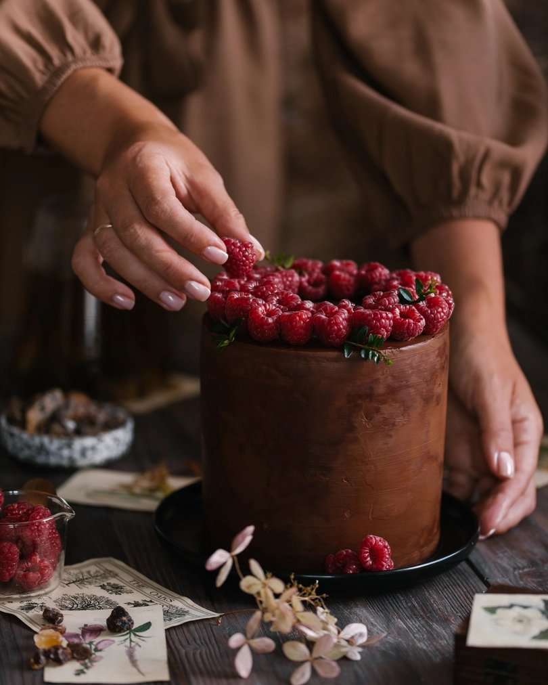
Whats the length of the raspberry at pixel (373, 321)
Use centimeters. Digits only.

2.5

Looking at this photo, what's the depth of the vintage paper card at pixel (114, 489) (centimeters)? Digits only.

87.8

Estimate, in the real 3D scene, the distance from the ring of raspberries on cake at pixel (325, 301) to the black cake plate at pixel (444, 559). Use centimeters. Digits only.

17.4

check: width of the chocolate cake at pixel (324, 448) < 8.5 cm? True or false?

false

